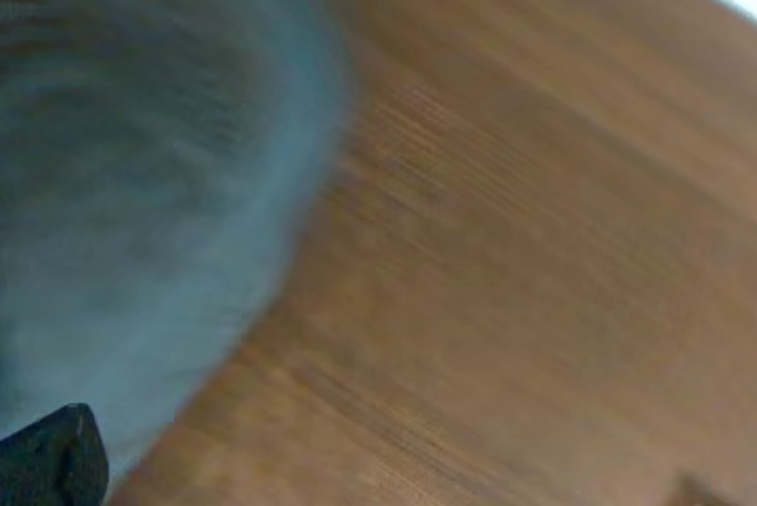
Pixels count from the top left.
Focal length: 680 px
(1) How far to the left or right of where the gripper is pointing is the grey perforated basket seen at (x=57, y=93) (cm)? Roughly is fine. Use signs: + is right.
Solution: -25
(2) How far forward, along the gripper's axis, is the grey perforated basket from the tips of the jaws (cm)? Roughly is fine.
Solution: 36
